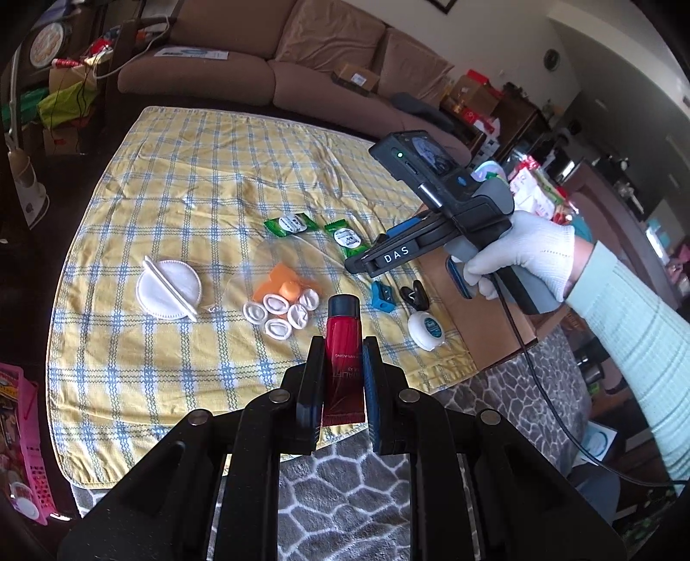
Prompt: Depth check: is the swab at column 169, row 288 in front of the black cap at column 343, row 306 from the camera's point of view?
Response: No.

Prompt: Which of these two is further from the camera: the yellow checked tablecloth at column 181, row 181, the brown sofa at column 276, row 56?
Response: The brown sofa.

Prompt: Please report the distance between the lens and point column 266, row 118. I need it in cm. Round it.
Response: About 46 cm.

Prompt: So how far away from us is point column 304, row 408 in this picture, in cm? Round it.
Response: About 7 cm.

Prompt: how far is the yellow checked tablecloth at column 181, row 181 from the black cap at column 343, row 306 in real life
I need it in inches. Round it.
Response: About 11 in.

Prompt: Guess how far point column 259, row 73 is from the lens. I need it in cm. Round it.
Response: About 76 cm.

